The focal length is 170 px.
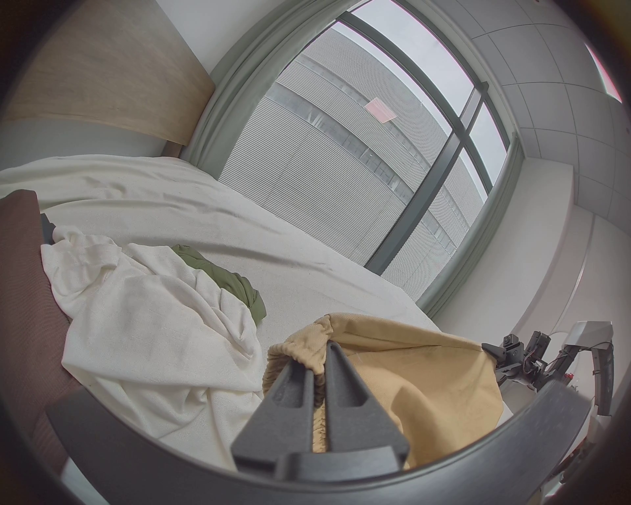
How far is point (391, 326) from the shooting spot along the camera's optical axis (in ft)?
0.32

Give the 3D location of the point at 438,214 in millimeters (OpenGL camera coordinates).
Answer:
(1085, 331, -1272)

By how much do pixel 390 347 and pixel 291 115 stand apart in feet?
3.99

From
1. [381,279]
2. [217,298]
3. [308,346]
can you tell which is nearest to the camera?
[308,346]

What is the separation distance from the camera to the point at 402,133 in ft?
3.45

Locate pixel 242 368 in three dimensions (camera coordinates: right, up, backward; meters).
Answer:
(-0.065, -0.104, -0.127)

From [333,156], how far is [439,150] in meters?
1.05

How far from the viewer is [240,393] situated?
10.2 cm

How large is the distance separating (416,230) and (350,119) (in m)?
0.99

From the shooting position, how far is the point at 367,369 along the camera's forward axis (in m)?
0.09

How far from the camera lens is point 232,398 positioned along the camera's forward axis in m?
0.09

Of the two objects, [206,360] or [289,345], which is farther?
[206,360]

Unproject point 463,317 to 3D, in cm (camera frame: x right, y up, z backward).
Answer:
(156.9, -68.3, -137.2)

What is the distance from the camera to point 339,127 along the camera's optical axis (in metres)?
0.96

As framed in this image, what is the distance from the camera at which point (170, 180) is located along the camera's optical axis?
0.42 metres

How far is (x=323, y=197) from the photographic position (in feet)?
3.65

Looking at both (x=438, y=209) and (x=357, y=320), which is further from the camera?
(x=438, y=209)

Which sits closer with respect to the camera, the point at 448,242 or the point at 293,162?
the point at 293,162

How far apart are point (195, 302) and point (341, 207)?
1134 mm

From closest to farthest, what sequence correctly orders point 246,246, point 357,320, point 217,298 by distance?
point 357,320 < point 217,298 < point 246,246

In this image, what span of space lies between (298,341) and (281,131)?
116.4 centimetres

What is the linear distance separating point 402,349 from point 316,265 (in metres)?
0.49

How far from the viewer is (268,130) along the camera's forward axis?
2.899 ft
